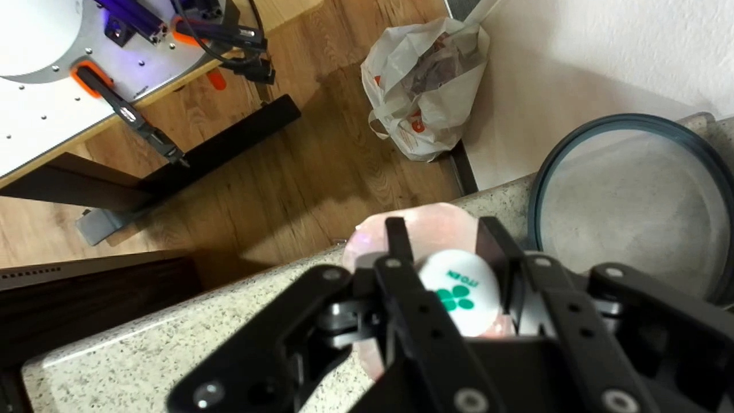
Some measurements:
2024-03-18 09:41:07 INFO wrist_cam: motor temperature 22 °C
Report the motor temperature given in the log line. The motor temperature is 22 °C.
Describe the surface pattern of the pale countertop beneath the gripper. The countertop is covered in small, darker speckles.
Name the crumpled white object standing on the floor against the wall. A plastic bag
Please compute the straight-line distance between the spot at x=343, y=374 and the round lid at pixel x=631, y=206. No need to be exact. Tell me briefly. Approximately 16 in.
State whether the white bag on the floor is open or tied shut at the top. Open
